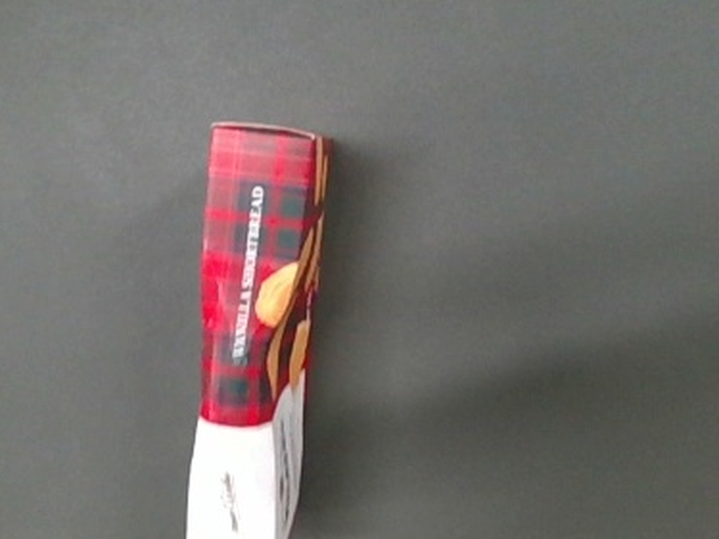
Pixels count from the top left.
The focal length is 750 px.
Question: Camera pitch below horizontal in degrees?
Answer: 83

